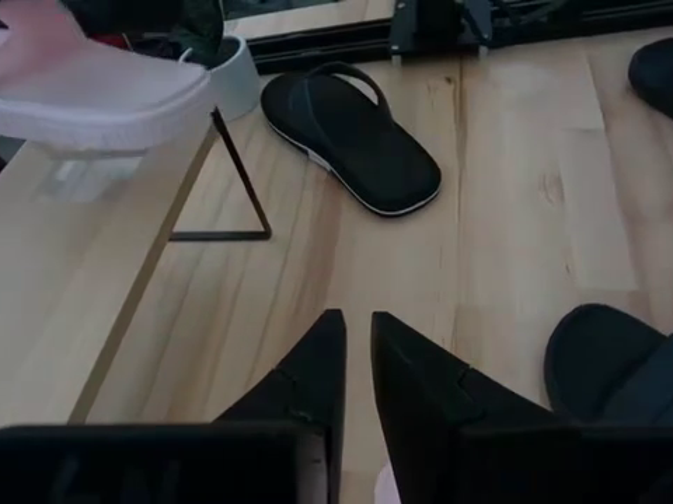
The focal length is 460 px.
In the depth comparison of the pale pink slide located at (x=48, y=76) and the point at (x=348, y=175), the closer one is the pale pink slide located at (x=48, y=76).
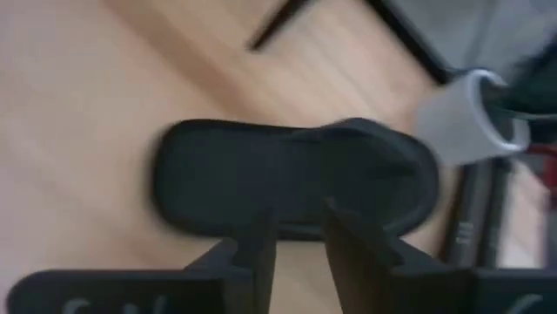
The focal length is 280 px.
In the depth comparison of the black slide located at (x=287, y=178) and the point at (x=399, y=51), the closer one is the black slide located at (x=287, y=178).
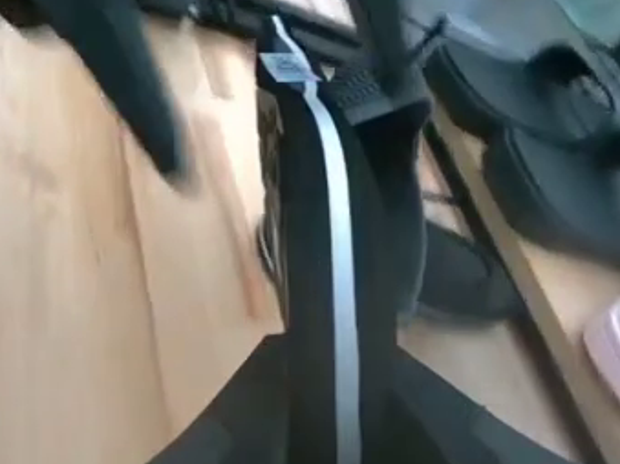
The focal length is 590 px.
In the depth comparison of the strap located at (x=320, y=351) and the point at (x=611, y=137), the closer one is the strap located at (x=320, y=351).
